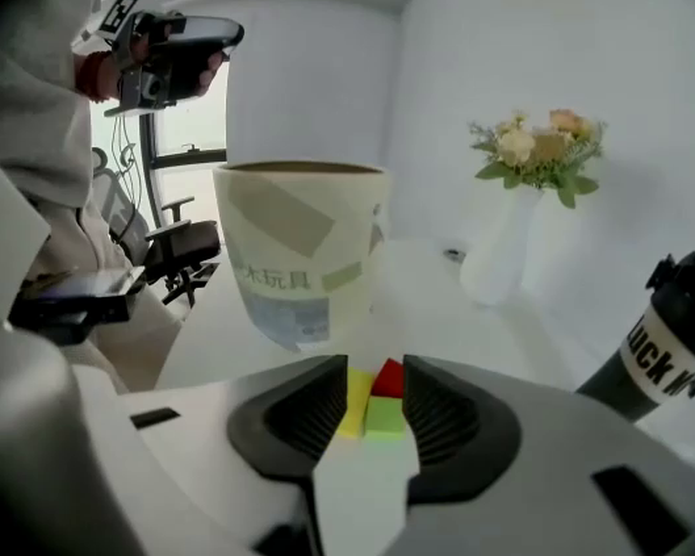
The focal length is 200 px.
What is the distance between the camera and the green block at (x=384, y=416)? 5.7 inches.
Estimate the true distance between the green block at (x=384, y=416) and the yellow block at (x=359, y=402). 1.1 inches.
Which is farther out, the yellow block at (x=359, y=402) or the surface at (x=306, y=225)? The yellow block at (x=359, y=402).
Where along the depth axis is the surface at (x=338, y=179), counting from the camera? 4.6 inches.
